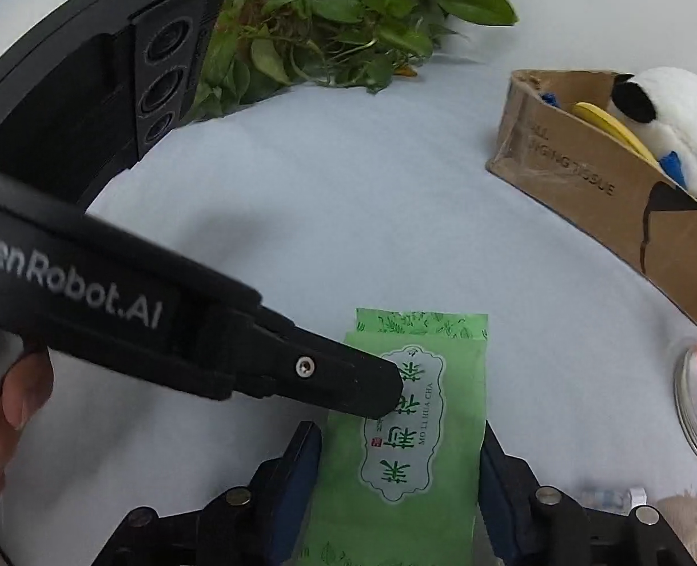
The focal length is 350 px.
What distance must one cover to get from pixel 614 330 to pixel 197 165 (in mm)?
342

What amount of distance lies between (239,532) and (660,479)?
166 millimetres

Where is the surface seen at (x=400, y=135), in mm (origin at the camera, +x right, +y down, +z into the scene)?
(42, -132, 291)

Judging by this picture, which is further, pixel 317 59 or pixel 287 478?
pixel 317 59

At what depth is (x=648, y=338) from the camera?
0.137 metres

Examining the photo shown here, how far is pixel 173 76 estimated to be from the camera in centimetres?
10.6

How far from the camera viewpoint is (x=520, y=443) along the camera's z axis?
0.115m

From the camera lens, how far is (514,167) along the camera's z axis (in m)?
0.218

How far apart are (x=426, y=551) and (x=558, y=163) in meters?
0.219

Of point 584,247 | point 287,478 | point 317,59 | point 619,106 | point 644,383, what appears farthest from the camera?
point 317,59

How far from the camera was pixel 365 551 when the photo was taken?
8.0 centimetres

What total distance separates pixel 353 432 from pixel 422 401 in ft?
0.077

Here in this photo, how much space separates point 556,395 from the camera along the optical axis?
126 millimetres

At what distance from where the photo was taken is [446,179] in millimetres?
238

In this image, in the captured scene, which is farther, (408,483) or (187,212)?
(187,212)

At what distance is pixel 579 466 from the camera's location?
0.103 metres

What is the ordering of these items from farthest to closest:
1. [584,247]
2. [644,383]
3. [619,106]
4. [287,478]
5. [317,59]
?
[317,59] > [619,106] > [584,247] > [644,383] > [287,478]

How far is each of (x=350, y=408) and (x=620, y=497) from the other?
0.119 meters

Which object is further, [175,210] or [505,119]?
[175,210]

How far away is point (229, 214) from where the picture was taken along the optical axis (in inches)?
9.04

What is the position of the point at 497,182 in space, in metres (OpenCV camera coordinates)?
(0.105, -0.077, 0.233)

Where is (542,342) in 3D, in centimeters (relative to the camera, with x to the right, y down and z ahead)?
(9.0, 2.6, 14.4)

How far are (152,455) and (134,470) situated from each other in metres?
0.013
